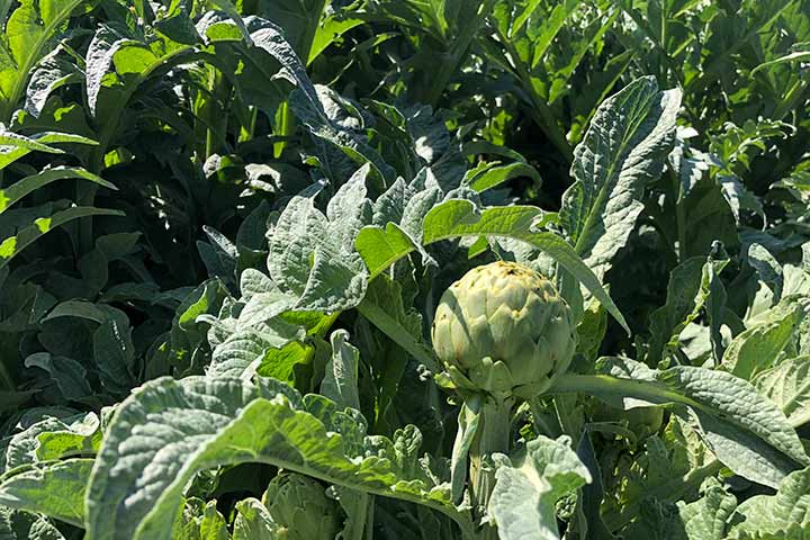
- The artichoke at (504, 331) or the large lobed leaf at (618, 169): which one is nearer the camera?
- The artichoke
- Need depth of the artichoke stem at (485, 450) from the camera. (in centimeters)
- 118.6 centimeters
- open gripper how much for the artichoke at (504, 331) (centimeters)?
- 10.3 centimeters
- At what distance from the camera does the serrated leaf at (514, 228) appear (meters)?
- 1.163 meters
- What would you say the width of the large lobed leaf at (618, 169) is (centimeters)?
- 7.0 centimeters
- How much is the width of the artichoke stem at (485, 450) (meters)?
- 0.028 meters
